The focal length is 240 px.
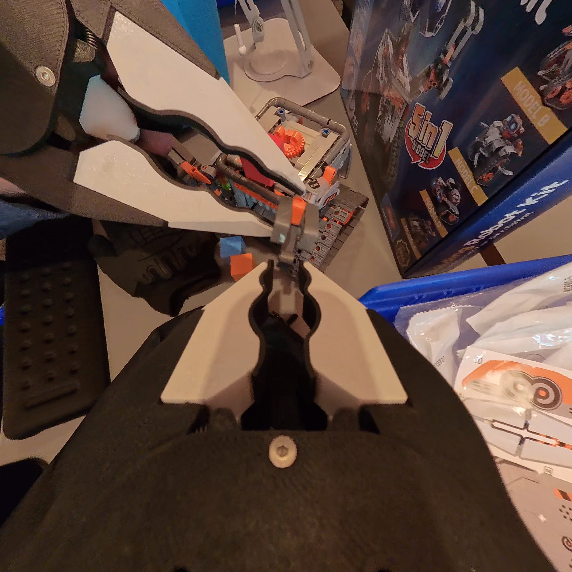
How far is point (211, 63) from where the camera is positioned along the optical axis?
104mm

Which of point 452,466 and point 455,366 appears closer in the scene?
point 452,466

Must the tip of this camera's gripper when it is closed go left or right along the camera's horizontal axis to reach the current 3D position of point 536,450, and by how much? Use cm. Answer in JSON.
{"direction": "right", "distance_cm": 16.9}

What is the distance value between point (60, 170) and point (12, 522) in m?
0.258

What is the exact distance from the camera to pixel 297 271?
0.913 feet

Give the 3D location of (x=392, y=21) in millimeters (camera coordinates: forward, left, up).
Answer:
(217, -96, 239)

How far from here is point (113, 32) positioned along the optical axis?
93mm

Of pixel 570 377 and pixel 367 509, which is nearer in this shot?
pixel 367 509

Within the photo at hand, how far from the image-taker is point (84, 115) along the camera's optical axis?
0.361 ft

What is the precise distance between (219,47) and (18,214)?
0.321 m

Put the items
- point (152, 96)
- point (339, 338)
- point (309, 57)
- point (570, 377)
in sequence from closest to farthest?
1. point (339, 338)
2. point (152, 96)
3. point (570, 377)
4. point (309, 57)

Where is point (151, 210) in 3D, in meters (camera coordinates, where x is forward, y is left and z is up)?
(0.118, 0.066, 0.037)

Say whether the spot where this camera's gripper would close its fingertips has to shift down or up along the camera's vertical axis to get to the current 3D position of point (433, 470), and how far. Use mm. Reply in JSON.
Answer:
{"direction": "down", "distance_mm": 51}

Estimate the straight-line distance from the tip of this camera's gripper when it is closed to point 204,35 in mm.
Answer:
341

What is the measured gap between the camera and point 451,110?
0.167 m

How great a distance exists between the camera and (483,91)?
5.62 inches

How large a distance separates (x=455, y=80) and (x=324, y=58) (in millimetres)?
353

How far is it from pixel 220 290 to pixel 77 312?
0.551 feet

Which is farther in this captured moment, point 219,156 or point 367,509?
point 219,156

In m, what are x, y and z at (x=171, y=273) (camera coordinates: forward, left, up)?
(0.290, 0.138, 0.015)

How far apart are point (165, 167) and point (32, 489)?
0.283 metres

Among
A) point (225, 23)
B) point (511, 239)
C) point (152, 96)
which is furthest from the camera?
point (225, 23)

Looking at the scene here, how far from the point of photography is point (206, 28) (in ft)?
0.966

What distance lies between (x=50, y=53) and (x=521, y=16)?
0.689ft

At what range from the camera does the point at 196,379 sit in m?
0.068

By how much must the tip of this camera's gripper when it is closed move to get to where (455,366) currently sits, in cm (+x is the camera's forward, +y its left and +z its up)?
(3.2, -13.0, -7.6)

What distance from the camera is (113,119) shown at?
0.118 meters
